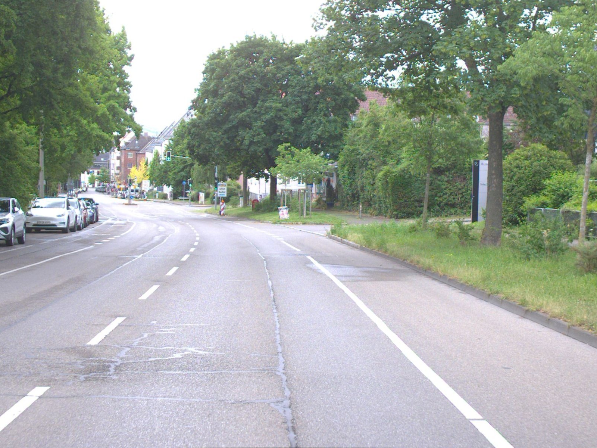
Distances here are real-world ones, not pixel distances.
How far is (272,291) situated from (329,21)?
13.3 meters

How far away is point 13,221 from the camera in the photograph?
4012cm

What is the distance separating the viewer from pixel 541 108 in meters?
27.1

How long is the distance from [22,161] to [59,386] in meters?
51.6

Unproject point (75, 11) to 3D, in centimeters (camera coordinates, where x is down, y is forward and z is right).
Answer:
(-695, 4198, -734)

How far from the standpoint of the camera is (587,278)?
20.7m

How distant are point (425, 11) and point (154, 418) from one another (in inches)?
1005

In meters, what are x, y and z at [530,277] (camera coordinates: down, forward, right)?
(0.91, 21.89, 3.95)

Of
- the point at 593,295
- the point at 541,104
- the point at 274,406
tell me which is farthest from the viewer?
the point at 541,104

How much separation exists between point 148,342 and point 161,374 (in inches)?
102

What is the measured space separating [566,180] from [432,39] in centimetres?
1882

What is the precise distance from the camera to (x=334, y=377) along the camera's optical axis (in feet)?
36.9

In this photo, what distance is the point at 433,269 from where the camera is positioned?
1068 inches

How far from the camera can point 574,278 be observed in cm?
2101

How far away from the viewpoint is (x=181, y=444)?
26.4 ft

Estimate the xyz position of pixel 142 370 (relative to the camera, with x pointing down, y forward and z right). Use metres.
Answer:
(1.32, 11.60, -1.42)

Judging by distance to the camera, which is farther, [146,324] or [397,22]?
[397,22]

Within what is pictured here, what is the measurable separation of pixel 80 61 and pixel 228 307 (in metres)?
28.2

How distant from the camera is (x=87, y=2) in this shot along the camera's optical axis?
42.5 metres

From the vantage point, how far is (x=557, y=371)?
11840mm

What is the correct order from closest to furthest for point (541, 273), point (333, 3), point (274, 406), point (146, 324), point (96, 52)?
point (274, 406)
point (146, 324)
point (541, 273)
point (333, 3)
point (96, 52)

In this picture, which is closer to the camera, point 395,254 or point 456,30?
point 456,30

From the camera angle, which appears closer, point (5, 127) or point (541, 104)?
point (541, 104)
